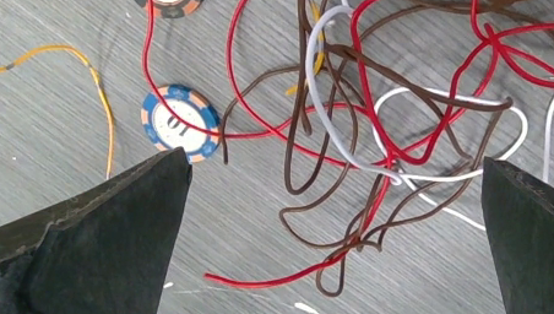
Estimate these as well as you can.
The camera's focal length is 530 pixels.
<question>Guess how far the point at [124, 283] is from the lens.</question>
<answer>Depth: 117 mm.</answer>
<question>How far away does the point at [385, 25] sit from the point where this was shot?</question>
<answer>Its depth is about 198 mm.</answer>
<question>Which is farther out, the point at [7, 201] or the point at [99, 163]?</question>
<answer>The farther one is the point at [7, 201].</answer>
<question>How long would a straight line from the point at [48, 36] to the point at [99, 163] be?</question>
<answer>It comes to 71 mm.</answer>
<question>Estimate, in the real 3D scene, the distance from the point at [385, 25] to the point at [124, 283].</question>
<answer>That's roughly 133 mm.</answer>
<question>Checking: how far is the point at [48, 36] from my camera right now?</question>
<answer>Around 258 mm.</answer>
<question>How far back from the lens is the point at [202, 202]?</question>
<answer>It's roughly 282 mm from the lens.</answer>
